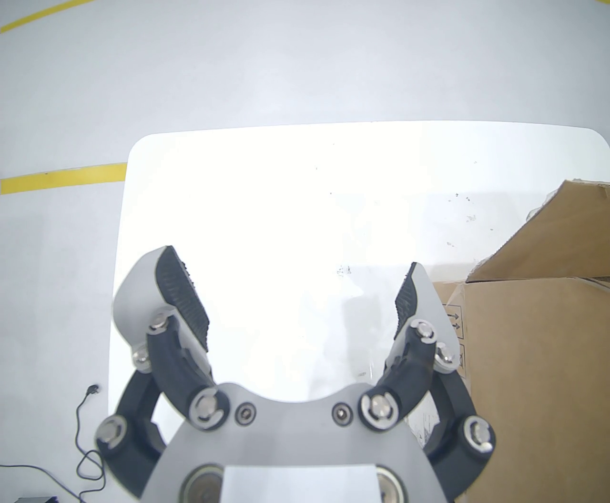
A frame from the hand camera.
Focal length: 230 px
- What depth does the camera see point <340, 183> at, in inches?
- 16.7 in
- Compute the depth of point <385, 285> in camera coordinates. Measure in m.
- 0.369 m
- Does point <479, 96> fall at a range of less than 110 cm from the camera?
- yes
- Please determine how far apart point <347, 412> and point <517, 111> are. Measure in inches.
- 29.2 in
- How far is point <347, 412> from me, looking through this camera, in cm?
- 6.0 cm
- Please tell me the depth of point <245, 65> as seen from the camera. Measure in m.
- 0.532 m
